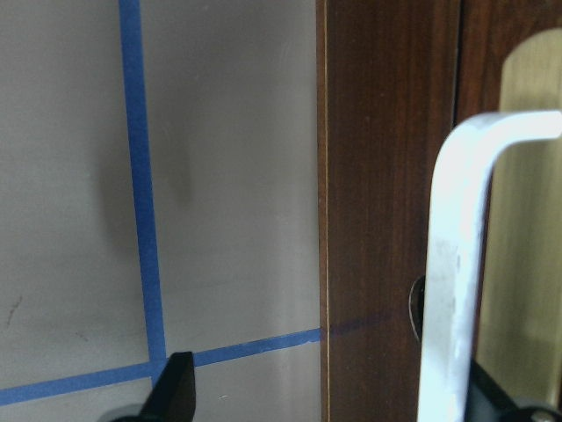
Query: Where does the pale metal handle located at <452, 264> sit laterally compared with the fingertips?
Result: 3.5 centimetres to the right
